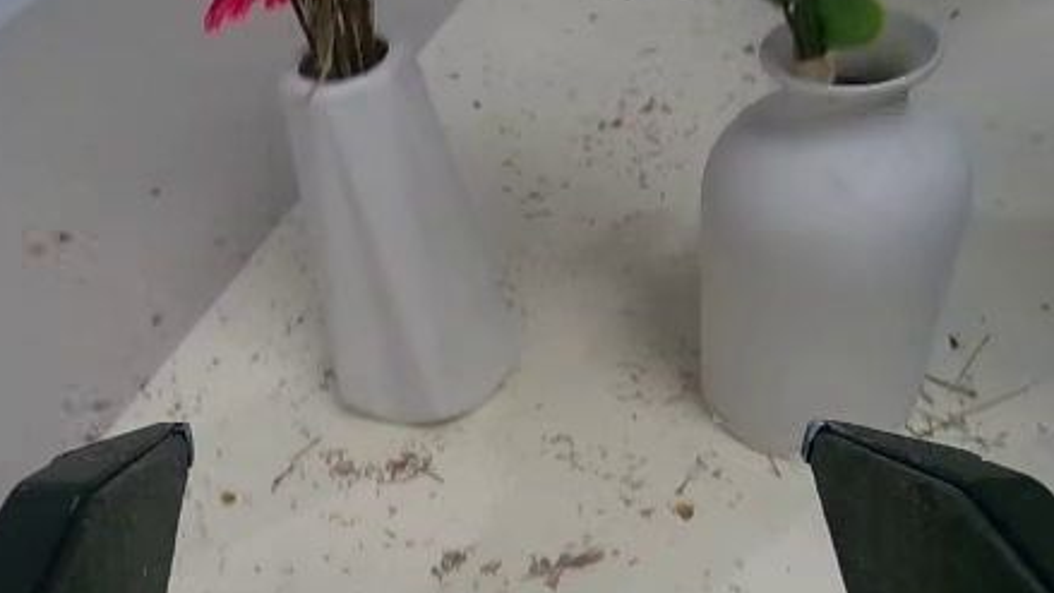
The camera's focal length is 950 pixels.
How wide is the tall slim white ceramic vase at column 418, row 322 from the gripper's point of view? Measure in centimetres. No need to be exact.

6

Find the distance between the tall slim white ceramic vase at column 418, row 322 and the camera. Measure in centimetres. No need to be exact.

33

